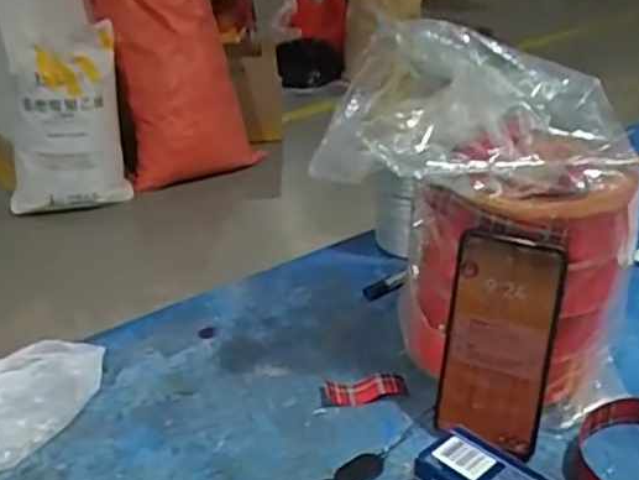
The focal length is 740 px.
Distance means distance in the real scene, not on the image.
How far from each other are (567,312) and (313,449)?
0.218 metres

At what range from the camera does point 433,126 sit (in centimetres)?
55.5

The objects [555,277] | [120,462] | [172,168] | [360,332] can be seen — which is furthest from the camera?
[172,168]

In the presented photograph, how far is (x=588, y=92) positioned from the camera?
2.050ft

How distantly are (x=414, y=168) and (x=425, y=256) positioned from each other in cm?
8.1

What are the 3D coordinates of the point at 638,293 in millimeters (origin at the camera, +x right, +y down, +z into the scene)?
(314, 53, 726)

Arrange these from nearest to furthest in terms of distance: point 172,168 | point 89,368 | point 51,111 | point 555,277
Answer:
point 555,277 → point 89,368 → point 51,111 → point 172,168

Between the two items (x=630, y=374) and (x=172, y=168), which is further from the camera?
(x=172, y=168)

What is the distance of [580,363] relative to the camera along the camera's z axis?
1.881 ft

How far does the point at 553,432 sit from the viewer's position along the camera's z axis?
22.20 inches

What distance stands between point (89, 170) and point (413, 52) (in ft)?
6.424

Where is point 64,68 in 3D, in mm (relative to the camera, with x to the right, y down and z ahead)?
(-691, -465, 2039)

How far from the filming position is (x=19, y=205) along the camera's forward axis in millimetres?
2367

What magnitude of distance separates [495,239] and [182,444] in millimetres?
286

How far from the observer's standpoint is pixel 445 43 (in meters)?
0.598

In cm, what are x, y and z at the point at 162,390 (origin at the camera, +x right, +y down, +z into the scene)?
(-13.3, 12.8, 63.6)

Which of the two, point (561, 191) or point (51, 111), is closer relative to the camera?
point (561, 191)

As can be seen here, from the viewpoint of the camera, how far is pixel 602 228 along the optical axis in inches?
20.30

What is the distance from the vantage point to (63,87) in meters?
2.081

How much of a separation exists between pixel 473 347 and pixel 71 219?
210.7 cm

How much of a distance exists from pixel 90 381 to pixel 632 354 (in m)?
0.464

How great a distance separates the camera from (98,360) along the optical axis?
649mm

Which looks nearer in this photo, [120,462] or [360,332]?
[120,462]
